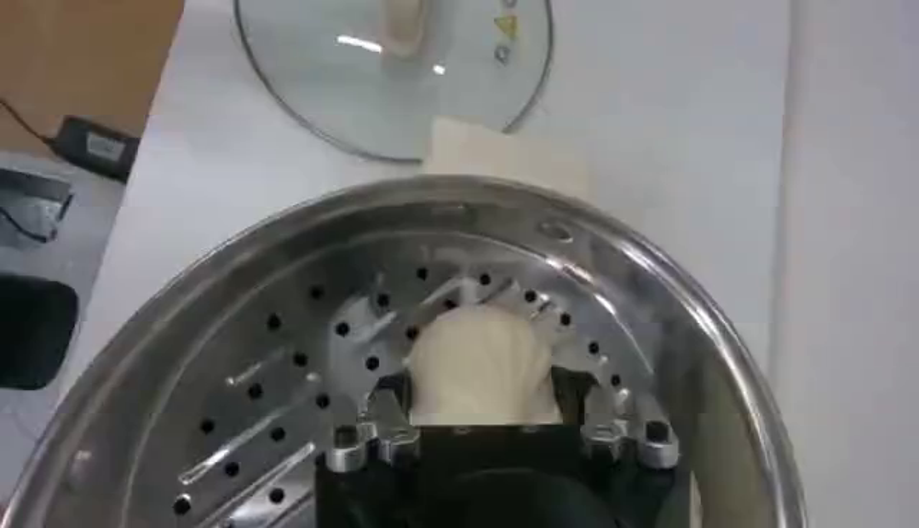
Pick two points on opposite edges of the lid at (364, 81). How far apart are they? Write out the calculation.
True size ≈ 24.8 cm
Edge pixels: (263, 81), (544, 81)
Size in the image = 544 − 263 = 281 px
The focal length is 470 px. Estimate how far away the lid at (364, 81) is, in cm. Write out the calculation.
Distance = focal length × true size / size in the image = 470 × 24.8 / 281 = 41.5 cm
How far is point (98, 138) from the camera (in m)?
0.973
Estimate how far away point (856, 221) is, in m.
0.486
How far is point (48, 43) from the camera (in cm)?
98.3
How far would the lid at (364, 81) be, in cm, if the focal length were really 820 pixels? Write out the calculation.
Distance = focal length × true size / size in the image = 820 × 24.8 / 281 = 72.4 cm
